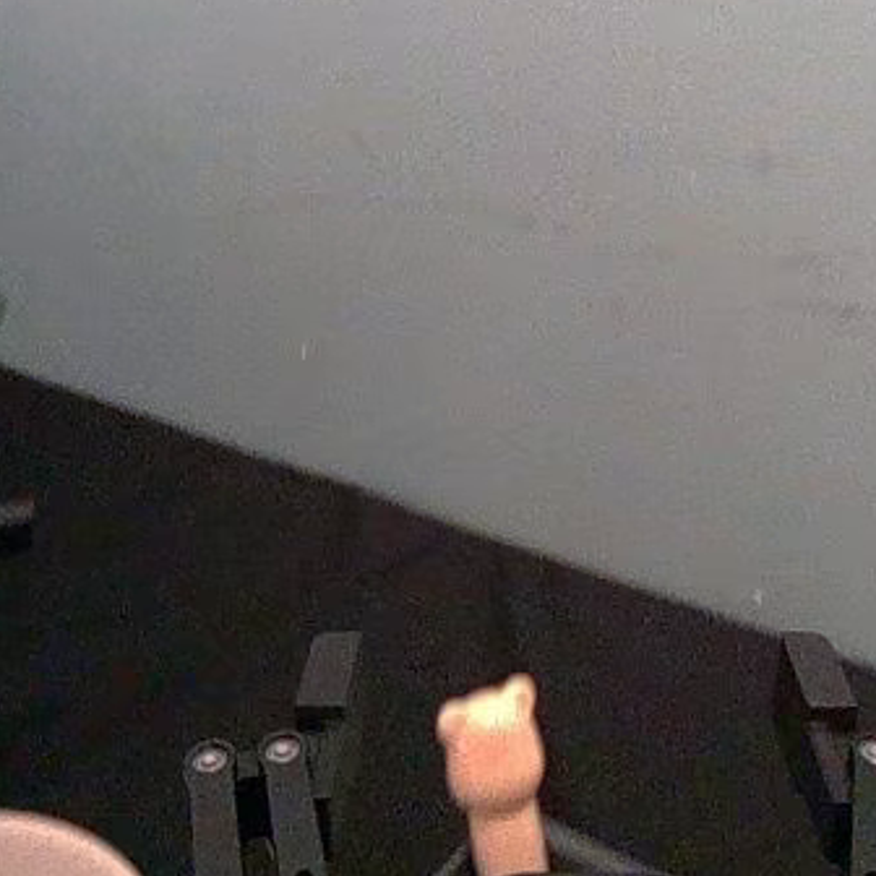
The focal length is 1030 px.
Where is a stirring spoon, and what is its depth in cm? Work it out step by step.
Location: (491, 767)
Edges: (448, 785), (544, 772)
Apparent size = √((544 - 448)² + (785 - 772)²) = 97 px
True size ≈ 1.8 cm
Depth = focal length × true size / apparent size = 1030 × 1.8 / 97 = 19.1 cm
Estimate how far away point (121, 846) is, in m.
0.357
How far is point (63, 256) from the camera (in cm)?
71.6
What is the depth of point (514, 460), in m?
0.550
